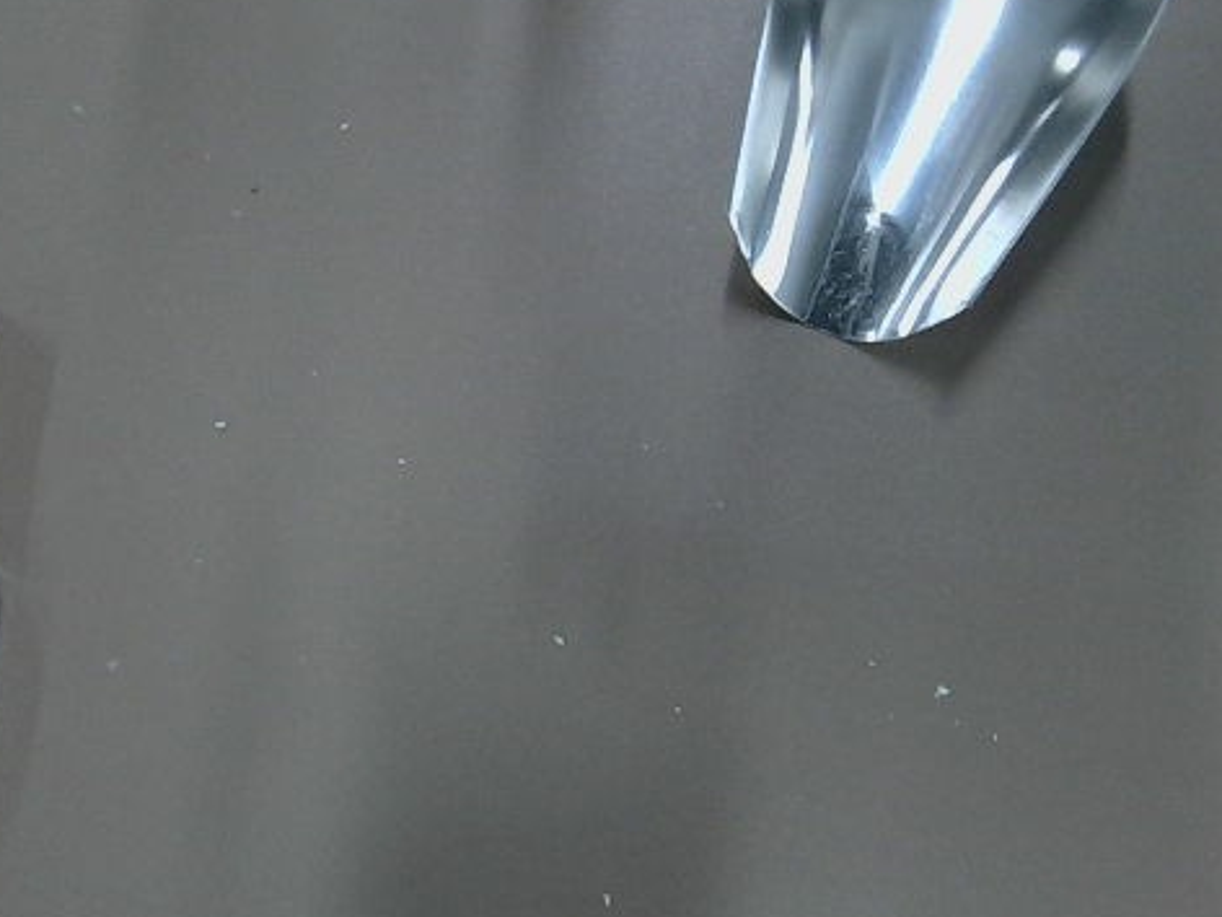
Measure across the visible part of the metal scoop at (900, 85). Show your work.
Actual size ≈ 8.8 cm
Opposite edges: (756, 56), (1093, 126)
Apparent size = √((1093 − 756)² + (126 − 56)²) = 344 px
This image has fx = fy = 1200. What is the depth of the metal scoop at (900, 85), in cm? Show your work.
Distance = focal length × actual size ÷ apparent size = 1200 × 8.8 ÷ 344 = 30.7 cm
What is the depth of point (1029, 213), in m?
0.305
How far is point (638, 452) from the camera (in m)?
0.335
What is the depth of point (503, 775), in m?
0.327
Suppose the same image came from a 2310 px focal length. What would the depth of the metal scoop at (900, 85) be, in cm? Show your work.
Distance = focal length × actual size ÷ apparent size = 2310 × 8.8 ÷ 344 = 59.1 cm
